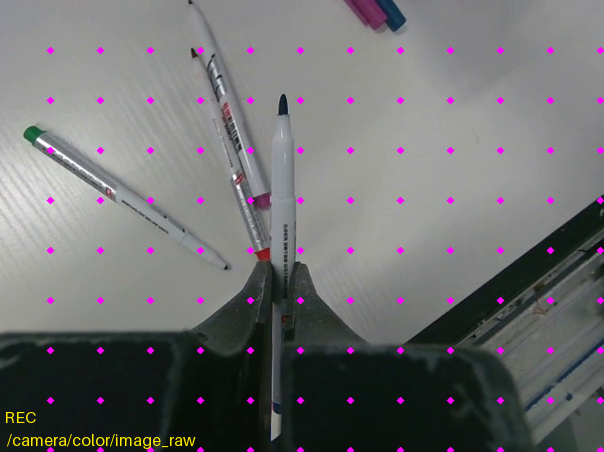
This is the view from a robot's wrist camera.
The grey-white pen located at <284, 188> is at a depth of 13 cm.
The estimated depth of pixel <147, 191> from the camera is 21 cm.
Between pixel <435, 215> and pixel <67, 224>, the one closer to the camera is pixel <67, 224>.
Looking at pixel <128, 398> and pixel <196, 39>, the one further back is pixel <196, 39>.
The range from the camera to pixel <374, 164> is 25 cm.
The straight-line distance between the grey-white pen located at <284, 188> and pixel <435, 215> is 17 cm.
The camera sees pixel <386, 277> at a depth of 25 cm.
